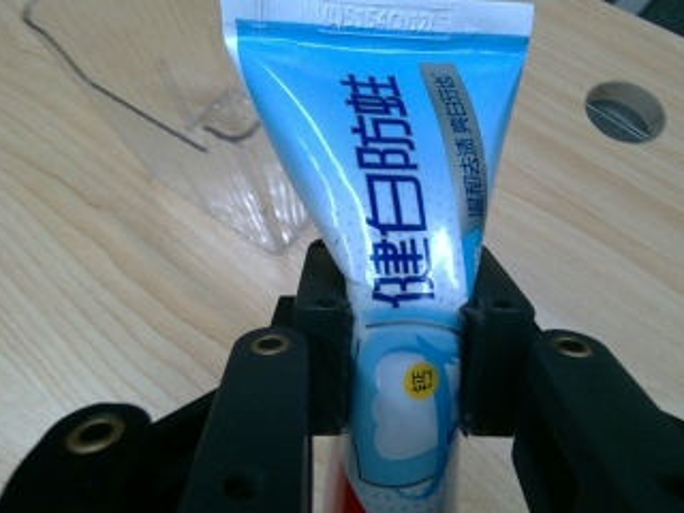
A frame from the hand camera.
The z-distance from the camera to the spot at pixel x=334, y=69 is 3.4 inches.
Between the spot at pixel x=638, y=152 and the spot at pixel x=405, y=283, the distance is 10.3 inches.
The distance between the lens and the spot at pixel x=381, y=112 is 3.3 inches.
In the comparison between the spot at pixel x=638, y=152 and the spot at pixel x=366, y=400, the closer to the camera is the spot at pixel x=366, y=400.
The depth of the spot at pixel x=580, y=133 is 11.0 inches.
